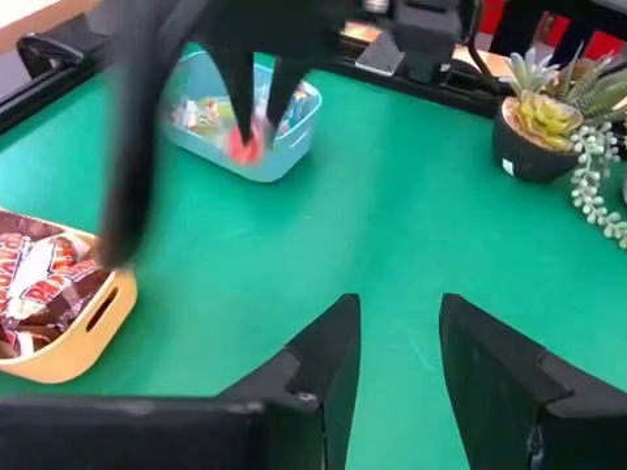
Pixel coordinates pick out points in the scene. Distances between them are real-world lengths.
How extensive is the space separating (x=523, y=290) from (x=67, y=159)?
436 millimetres

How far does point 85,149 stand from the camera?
0.434 metres

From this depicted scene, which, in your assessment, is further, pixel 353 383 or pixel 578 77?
pixel 578 77

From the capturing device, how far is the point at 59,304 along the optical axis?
0.252 meters

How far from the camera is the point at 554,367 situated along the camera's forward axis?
0.062 metres

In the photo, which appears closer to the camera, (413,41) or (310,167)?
(413,41)

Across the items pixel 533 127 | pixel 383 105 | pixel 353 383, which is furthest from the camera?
pixel 383 105

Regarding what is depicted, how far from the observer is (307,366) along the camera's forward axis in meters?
0.067

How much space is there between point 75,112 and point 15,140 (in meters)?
0.063

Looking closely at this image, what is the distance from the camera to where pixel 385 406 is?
281 millimetres

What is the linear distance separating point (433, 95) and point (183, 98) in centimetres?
29.0

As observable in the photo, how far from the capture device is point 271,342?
30.9 cm

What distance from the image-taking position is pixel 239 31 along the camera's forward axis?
19.1cm

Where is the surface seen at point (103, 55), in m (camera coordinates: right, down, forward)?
(-0.249, -0.214, 0.526)

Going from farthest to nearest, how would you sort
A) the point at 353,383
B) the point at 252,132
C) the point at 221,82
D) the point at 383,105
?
the point at 383,105 → the point at 221,82 → the point at 252,132 → the point at 353,383

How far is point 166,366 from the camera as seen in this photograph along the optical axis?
0.297 m

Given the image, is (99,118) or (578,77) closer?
(578,77)

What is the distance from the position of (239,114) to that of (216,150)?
0.560 ft

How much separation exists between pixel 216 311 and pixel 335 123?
25.9cm

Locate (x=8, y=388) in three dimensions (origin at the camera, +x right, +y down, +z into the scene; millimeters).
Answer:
(-195, 99, 286)

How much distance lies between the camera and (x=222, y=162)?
409 millimetres

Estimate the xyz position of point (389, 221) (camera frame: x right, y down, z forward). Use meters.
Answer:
(0.071, -0.013, 0.387)

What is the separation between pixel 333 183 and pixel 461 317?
33.9 cm
